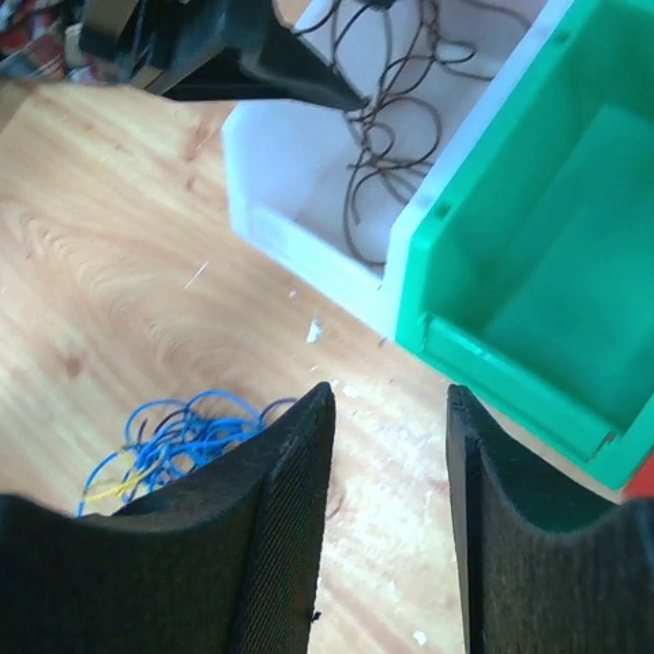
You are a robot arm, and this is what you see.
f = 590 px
Q1. Suppose the robot wants the green bin at column 619, row 211 to leave its view as fast as possible. Should it rotate the camera right or left?
A1. Left.

Q2. To move the green bin at column 619, row 211 toward the frame edge it is already nearest, should the wrist yaw left or right?
A2. Left.

